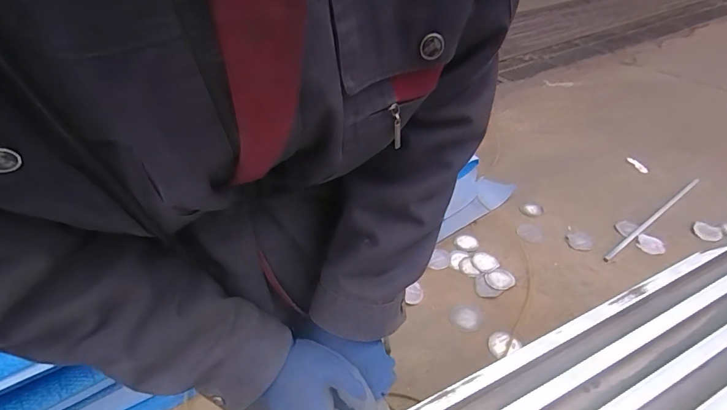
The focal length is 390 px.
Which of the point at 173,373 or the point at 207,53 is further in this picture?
the point at 173,373

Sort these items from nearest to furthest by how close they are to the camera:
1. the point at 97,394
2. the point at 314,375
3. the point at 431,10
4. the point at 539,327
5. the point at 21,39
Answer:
1. the point at 21,39
2. the point at 431,10
3. the point at 314,375
4. the point at 97,394
5. the point at 539,327

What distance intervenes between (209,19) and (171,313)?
267 mm

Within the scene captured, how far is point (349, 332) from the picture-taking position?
15.96 inches

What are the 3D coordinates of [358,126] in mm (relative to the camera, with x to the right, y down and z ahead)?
(-3, -50, 250)

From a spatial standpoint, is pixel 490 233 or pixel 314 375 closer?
pixel 314 375

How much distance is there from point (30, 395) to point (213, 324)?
1.137 metres

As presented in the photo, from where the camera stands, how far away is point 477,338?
1.345 m

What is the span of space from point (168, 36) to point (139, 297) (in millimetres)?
249

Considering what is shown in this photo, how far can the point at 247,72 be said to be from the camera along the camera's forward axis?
0.565ft

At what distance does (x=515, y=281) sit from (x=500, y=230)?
267 millimetres

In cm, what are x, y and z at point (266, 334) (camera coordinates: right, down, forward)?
(-9.4, 12.6, 38.2)

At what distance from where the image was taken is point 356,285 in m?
0.391

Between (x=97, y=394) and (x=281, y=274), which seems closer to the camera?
(x=281, y=274)

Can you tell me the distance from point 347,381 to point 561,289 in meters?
1.357

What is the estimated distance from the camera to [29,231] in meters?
0.265

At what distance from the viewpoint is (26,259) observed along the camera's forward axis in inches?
10.59

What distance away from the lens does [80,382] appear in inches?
44.80

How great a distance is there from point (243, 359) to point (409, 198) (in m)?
0.214

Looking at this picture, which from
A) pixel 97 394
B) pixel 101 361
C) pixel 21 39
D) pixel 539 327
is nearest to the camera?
pixel 21 39

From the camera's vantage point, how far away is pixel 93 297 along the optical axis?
30.9 centimetres

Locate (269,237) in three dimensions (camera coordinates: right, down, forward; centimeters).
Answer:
(-9.5, 3.3, 39.8)

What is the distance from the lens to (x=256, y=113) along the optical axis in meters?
0.182
